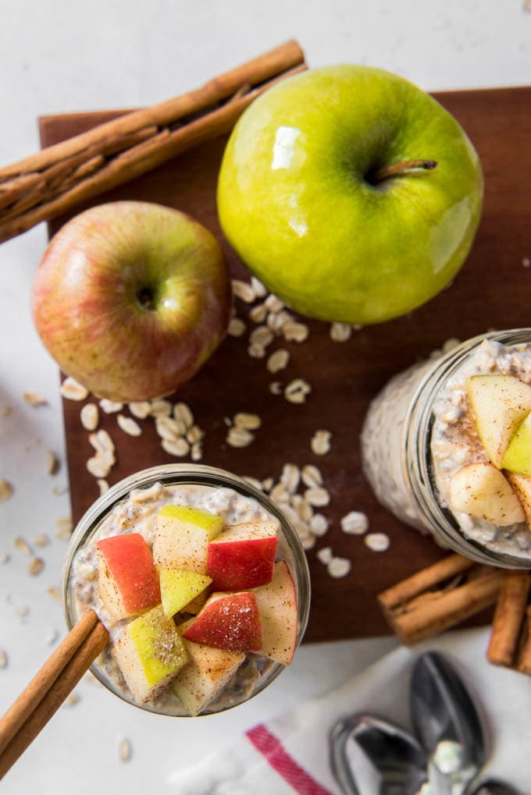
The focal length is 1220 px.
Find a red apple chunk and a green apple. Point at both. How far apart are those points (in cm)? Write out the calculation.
Red apple chunk: pixel (126, 576), depth ≈ 36.0 cm
Green apple: pixel (351, 194), depth ≈ 39.5 cm
Difference in the image plane ≈ 13.7 cm
Depth difference = 39.5 - 36.0 = 3.5 cm
Distance = √(difference in the image plane² + depth difference²) = √(13.7² + 3.5²) = 14.1 cm
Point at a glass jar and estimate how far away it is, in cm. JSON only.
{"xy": [201, 480], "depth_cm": 39.1}
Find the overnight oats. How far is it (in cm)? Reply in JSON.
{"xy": [190, 588], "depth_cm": 35.9}
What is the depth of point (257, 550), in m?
0.36
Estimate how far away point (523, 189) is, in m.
0.47
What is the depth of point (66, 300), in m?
0.42
